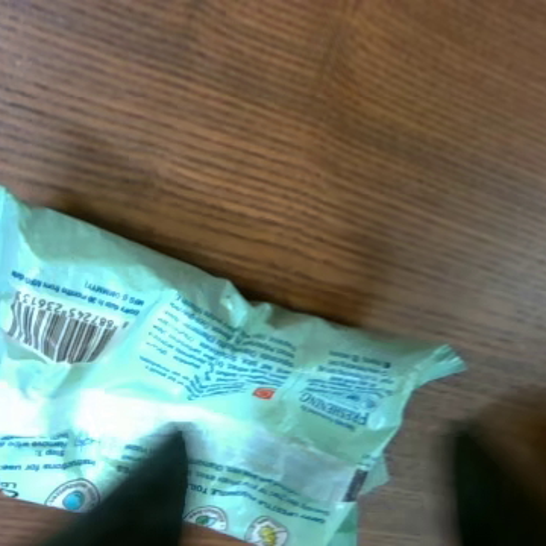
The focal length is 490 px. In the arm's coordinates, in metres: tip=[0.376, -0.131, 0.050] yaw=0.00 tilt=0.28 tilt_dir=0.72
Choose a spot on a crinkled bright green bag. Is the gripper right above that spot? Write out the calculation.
Crinkled bright green bag: pixel (58, 358)
Spot straight below the gripper: (303, 398)
Error right in the image ~ -0.050 m
Error up in the image ~ 0.015 m
Image right, in the arm's axes = (cos(yaw), sin(yaw)) = (cos(0.00), sin(0.00)) = (1.000, 0.000)
Image up, in the arm's axes = (-sin(yaw), cos(yaw)) = (0.000, 1.000)
Move = error right * image right + error up * image up = -0.050 * (1.000, 0.000) + 0.015 * (0.000, 1.000) = (-0.050, 0.015) m
Target = tip + move = (0.376, -0.131) + (-0.050, 0.015) = (0.326, -0.116) m
Length of the move = sqrt((-0.050)**2 + 0.015**2) = 0.052 m
Lined up (within 0.02 m)? 0.052 >= 0.02, so no
